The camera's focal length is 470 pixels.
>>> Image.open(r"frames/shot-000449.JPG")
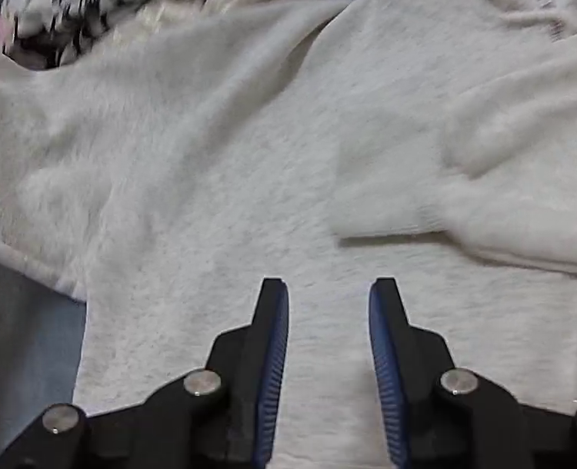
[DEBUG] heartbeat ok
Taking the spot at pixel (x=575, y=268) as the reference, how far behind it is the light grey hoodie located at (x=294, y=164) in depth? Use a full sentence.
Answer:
The depth offset of the light grey hoodie located at (x=294, y=164) relative to the spot at pixel (x=575, y=268) is 11.0 centimetres.
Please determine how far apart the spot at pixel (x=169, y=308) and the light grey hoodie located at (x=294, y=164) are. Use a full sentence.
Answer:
The estimated distance from the light grey hoodie located at (x=294, y=164) to the spot at pixel (x=169, y=308) is 11.7 centimetres.
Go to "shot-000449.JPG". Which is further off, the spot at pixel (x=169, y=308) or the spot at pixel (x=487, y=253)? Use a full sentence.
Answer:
Between the spot at pixel (x=169, y=308) and the spot at pixel (x=487, y=253), the more distant from the lens is the spot at pixel (x=169, y=308).
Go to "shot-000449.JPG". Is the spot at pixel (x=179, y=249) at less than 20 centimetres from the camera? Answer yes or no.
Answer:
no
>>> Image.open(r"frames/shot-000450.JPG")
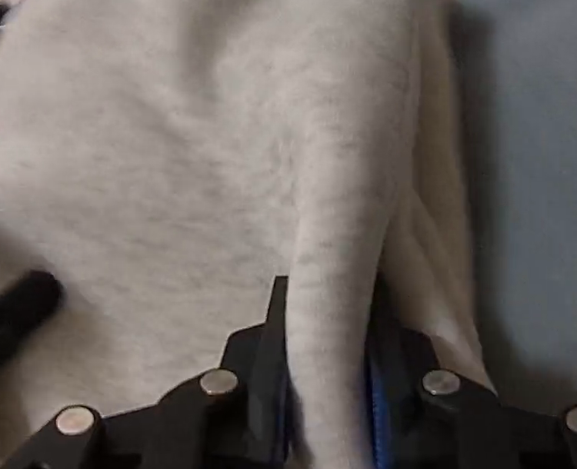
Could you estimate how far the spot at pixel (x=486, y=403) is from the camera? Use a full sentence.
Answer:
From where the picture was taken, the spot at pixel (x=486, y=403) is about 7.0 centimetres away.
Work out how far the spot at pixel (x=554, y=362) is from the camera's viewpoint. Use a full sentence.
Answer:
The range from the camera to the spot at pixel (x=554, y=362) is 11.7 centimetres.
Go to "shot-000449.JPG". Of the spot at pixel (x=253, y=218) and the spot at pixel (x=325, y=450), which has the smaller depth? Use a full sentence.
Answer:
The spot at pixel (x=253, y=218) and the spot at pixel (x=325, y=450) differ in depth, and the closer of them is the spot at pixel (x=325, y=450).
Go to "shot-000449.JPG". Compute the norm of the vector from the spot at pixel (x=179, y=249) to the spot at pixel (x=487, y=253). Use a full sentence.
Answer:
The real-world distance between the spot at pixel (x=179, y=249) and the spot at pixel (x=487, y=253) is approximately 18.1 centimetres.
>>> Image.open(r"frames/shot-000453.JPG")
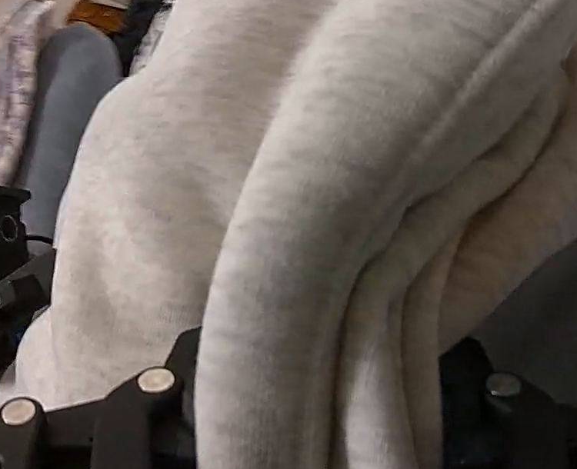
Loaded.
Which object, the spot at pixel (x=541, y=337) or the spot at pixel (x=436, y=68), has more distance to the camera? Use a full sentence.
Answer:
Of the spot at pixel (x=541, y=337) and the spot at pixel (x=436, y=68), the one farther from the camera is the spot at pixel (x=541, y=337).
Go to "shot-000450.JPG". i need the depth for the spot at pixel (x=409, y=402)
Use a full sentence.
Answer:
From the lens, the spot at pixel (x=409, y=402) is about 7.6 centimetres away.
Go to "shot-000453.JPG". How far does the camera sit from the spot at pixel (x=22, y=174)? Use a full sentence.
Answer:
Seen from the camera, the spot at pixel (x=22, y=174) lies at a depth of 98.5 centimetres.
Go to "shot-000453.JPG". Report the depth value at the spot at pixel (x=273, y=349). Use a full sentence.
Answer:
The spot at pixel (x=273, y=349) has a depth from the camera of 7.6 centimetres.
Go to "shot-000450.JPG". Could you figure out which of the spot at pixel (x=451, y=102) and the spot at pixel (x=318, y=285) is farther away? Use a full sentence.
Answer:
Seen from the camera, of the spot at pixel (x=451, y=102) and the spot at pixel (x=318, y=285) the further one is the spot at pixel (x=451, y=102).
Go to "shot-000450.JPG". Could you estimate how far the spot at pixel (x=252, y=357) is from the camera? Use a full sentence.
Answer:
Seen from the camera, the spot at pixel (x=252, y=357) lies at a depth of 9.0 centimetres.
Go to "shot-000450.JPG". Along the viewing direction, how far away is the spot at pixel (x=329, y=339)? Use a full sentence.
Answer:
The spot at pixel (x=329, y=339) sits 8.6 centimetres from the camera.
